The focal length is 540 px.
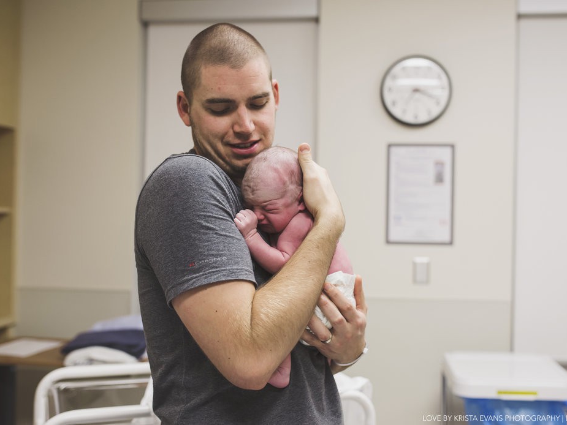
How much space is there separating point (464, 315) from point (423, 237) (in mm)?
442

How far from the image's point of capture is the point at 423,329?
274 cm

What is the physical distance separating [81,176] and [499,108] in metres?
2.24

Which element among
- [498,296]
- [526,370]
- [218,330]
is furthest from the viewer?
[498,296]

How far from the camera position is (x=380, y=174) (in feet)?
9.08

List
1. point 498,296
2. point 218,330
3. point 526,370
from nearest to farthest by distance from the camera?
point 218,330 < point 526,370 < point 498,296

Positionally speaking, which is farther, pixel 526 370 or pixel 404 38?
pixel 404 38

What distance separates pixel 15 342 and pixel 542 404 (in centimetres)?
249

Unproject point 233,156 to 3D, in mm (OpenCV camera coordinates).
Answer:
(-91, -102, 973)

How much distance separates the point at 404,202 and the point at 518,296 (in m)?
0.76

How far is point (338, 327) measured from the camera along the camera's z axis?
93cm

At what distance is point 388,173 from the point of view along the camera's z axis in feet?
9.09

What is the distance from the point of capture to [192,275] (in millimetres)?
751

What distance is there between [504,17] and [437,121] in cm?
61

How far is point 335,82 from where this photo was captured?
9.11 feet

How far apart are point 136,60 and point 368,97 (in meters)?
1.26

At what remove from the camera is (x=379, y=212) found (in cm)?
277

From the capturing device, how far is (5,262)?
2974 millimetres

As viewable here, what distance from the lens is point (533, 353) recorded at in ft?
8.96

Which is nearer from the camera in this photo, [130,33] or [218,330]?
[218,330]

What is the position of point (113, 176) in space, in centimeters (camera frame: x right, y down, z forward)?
(-93, -20, 291)

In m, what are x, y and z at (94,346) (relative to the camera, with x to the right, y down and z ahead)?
(-0.83, 0.59, 2.35)

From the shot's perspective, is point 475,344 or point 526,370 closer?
point 526,370
